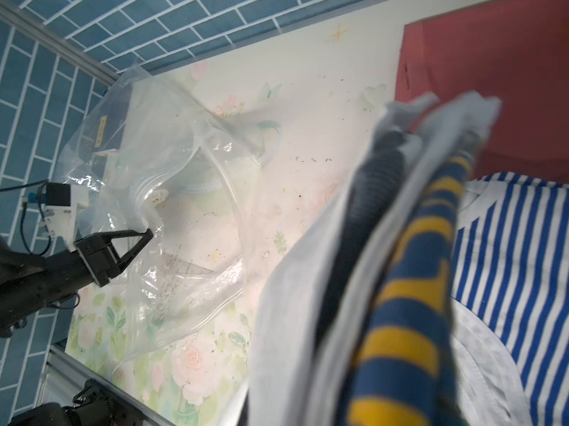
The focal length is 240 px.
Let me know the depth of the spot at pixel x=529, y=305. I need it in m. About 0.203 m.
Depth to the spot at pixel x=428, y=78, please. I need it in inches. I'd estimate 12.6 in.
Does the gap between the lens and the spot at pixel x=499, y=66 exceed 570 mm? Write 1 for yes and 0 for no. 0
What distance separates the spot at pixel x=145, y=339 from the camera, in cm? 49.8 cm or so.
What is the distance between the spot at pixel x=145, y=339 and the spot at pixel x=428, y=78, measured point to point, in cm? About 65.6 cm apart.
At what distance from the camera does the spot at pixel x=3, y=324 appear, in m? I'd say 0.291 m.
